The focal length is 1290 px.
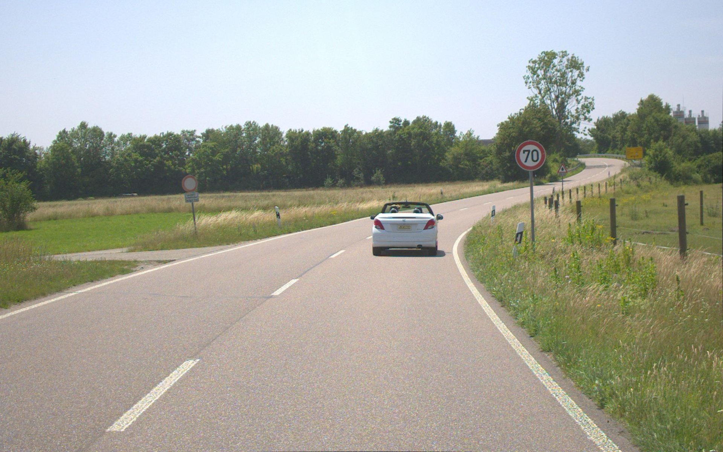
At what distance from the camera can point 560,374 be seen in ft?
37.9

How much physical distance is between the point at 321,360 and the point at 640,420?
14.1ft

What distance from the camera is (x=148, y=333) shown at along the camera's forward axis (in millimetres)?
14809

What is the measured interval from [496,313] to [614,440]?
29.7ft

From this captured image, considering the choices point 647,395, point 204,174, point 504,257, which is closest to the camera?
point 647,395

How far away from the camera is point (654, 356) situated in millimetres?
10640

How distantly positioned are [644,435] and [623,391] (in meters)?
1.24

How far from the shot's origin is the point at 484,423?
904 centimetres

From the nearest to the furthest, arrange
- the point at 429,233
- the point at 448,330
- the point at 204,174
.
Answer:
1. the point at 448,330
2. the point at 429,233
3. the point at 204,174

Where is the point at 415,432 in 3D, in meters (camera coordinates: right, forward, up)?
(0.38, 8.69, -1.41)

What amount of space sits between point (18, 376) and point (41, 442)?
3.30 meters

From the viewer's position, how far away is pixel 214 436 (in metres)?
8.47

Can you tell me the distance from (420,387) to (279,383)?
1183mm

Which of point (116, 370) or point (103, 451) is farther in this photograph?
point (116, 370)

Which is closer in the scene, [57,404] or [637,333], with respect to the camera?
[57,404]

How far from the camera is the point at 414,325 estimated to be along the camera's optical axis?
15.9m

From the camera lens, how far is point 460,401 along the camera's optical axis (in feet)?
33.0

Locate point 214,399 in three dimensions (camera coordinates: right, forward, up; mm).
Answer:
(-1123, 9980, -1368)

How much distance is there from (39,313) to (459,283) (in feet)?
28.0

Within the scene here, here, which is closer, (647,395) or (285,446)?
(285,446)

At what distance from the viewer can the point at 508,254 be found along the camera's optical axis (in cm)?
2661

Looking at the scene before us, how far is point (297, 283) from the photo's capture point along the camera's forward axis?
904 inches

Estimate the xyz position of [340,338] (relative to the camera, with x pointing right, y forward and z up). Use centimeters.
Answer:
(-21, 1443, -129)
